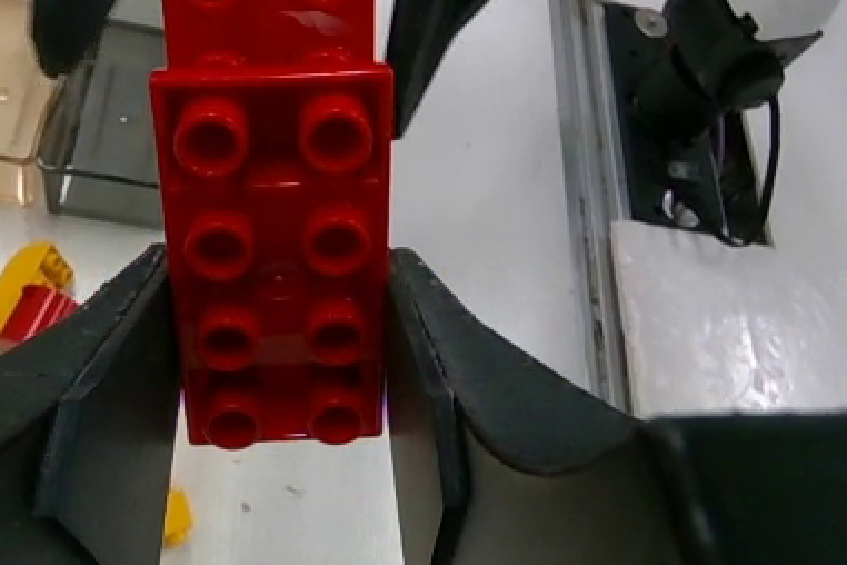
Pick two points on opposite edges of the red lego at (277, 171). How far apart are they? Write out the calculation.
Actual size ≈ 3.2 cm
Edges: (161, 176), (388, 167)
Apparent size = √((388 − 161)² + (176 − 167)²) = 227 px
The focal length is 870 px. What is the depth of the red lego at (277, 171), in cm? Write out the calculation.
Distance = focal length × actual size / apparent size = 870 × 3.2 / 227 = 12.3 cm
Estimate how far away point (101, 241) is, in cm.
51.6
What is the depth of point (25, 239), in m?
0.505
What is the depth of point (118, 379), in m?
0.100
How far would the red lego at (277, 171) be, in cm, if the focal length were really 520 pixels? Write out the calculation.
Distance = focal length × actual size / apparent size = 520 × 3.2 / 227 = 7.3 cm
